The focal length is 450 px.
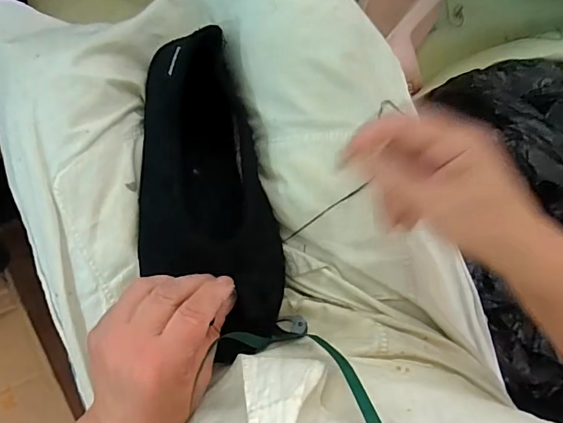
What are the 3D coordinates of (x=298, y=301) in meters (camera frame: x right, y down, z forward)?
(0.014, 0.074, 0.370)

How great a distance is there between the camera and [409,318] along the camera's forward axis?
14.38 inches

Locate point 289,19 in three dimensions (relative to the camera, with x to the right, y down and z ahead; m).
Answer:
(0.006, -0.145, 0.342)

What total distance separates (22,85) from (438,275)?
35.3 centimetres

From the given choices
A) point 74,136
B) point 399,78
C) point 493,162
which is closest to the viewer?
point 493,162

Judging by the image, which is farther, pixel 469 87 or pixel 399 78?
pixel 469 87

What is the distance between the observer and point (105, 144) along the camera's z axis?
34.5cm

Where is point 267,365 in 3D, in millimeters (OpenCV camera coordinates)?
(-9, 97, 284)

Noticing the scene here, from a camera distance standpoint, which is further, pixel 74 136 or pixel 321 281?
pixel 321 281

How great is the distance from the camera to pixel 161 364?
0.865ft

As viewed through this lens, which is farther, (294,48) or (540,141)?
(540,141)

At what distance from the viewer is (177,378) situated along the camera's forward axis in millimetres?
270

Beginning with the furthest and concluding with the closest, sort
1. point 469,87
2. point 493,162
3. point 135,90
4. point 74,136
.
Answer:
point 469,87 → point 135,90 → point 74,136 → point 493,162

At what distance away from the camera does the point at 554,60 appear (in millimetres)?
696

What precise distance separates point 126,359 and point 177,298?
4.5cm

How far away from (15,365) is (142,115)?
1.145 feet

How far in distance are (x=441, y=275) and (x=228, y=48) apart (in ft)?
0.848

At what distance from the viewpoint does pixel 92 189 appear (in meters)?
0.338

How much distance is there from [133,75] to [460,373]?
1.135 feet

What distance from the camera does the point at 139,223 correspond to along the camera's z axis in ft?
1.148

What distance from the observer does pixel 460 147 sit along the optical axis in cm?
25.6

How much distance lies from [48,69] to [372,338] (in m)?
0.309

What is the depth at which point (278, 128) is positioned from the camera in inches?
14.30
